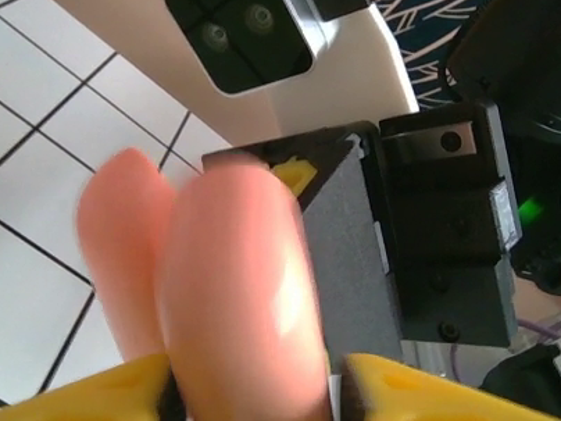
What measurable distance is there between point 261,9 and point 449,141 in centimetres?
6.6

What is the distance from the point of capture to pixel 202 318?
0.229 ft

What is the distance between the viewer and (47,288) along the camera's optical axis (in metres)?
0.333

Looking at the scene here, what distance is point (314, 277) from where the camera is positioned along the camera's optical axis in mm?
123

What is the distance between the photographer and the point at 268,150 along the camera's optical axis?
17.4 centimetres

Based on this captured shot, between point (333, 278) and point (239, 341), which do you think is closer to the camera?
point (239, 341)

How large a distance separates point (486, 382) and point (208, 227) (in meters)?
0.443

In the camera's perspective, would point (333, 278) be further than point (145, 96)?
No

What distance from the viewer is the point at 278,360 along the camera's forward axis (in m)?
0.071

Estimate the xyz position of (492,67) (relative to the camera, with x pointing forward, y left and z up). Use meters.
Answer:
(0.202, -0.078, 0.053)

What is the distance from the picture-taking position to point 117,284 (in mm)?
98

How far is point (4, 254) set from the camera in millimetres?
326

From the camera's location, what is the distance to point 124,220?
96mm

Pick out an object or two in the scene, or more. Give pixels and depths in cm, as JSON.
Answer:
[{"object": "blurred case", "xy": [231, 302], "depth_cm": 6.8}]

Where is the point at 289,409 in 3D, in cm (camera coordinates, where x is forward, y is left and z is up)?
(7.4, -0.1, -2.6)

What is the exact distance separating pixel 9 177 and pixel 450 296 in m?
0.314

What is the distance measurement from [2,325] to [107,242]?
242 millimetres

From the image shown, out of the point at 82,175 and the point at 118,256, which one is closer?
the point at 118,256
